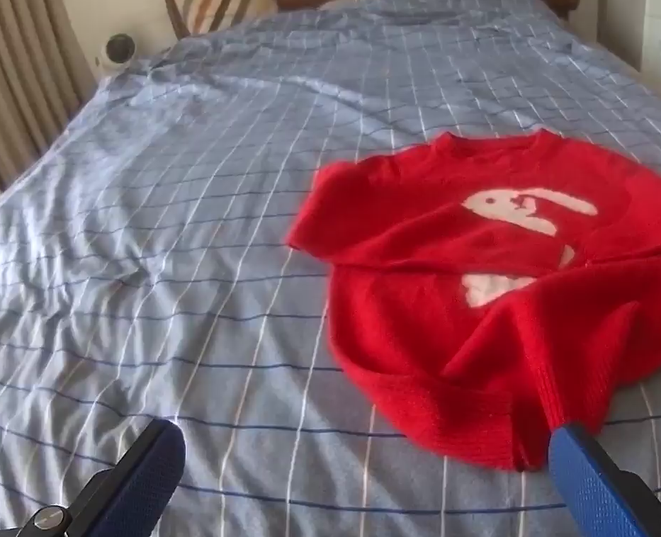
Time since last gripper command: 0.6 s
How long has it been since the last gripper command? It has been 0.6 seconds since the last gripper command.
The spot at 195,168 is how far from the camera (m)? 0.611 m
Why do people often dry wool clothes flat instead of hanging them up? Wet wool is heavy and can stretch out of shape when it hangs.
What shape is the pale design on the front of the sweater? A rabbit with long ears
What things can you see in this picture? I can see a bed with a checked cover, a knitted sweater, a curtain, a striped pillow or cushion, and two gripper fingers.
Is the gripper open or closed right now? The gripper is open, with its two fingers spread well apart.
